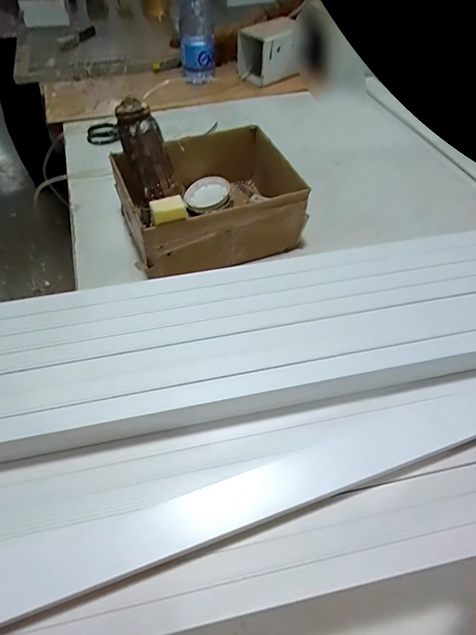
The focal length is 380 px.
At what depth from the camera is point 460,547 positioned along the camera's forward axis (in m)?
0.327

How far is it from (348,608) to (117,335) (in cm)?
40.6

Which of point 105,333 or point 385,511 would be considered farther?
point 105,333

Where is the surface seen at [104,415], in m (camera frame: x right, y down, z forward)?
(-0.133, 0.099, 0.359)

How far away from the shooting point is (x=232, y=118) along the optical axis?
1.107 m

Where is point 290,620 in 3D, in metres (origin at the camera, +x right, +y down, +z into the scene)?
(0.060, 0.343, 0.388)

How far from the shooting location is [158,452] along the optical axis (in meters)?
0.378

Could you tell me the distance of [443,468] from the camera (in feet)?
1.228

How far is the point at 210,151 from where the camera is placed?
2.702ft

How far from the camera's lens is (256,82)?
4.118 ft

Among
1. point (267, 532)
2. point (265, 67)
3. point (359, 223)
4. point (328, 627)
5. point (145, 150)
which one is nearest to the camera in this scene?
point (267, 532)

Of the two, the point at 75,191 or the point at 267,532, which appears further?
the point at 75,191

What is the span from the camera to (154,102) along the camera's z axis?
112.9cm

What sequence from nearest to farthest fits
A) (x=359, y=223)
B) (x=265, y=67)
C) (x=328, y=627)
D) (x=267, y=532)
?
(x=267, y=532) < (x=328, y=627) < (x=359, y=223) < (x=265, y=67)

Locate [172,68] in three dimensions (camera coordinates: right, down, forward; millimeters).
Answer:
(-207, -764, 1283)

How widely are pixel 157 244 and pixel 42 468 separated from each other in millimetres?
394

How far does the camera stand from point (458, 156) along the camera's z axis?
99.1 cm

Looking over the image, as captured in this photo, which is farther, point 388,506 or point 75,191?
point 75,191

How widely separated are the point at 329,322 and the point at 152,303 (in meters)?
0.208

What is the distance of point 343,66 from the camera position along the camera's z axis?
127.7cm

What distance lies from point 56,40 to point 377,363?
1.440 meters

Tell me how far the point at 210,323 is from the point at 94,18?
1635 mm
